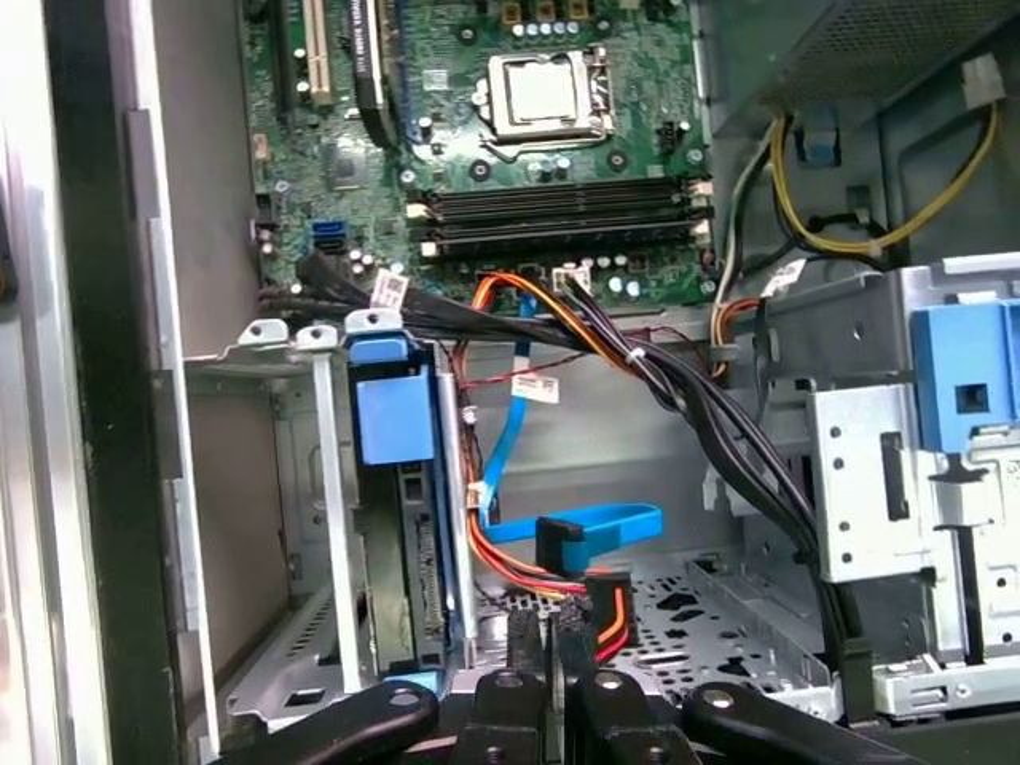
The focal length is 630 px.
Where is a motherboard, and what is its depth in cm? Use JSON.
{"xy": [443, 142], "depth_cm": 33.7}
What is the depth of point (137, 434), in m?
0.175
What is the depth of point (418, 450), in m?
0.196
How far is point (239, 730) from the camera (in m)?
0.183
